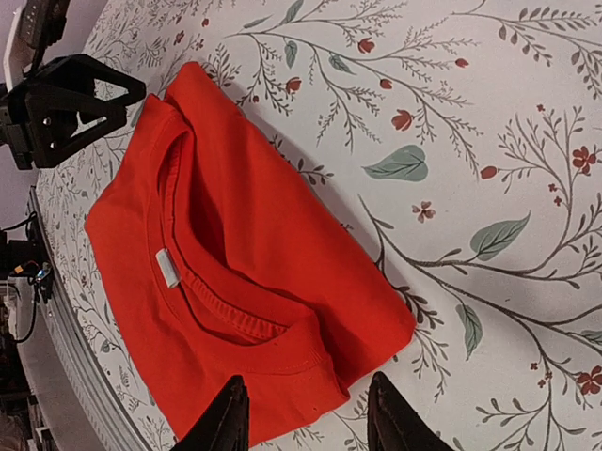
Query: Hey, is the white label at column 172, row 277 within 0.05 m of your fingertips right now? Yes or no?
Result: no
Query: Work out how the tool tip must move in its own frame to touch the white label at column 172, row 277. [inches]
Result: Shift 3.3 in left, 1.0 in down and 3.8 in forward.
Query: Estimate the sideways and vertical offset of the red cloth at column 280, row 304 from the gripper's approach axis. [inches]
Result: To line the gripper up with the red cloth at column 280, row 304 in its own frame, it should move 0.5 in left and 0.8 in down.
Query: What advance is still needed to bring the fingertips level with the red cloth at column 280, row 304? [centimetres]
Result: That'd be 6.7 cm.
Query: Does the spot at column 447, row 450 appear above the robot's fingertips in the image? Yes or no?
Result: No.
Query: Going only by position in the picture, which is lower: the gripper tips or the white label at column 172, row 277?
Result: The gripper tips are lower in the picture.
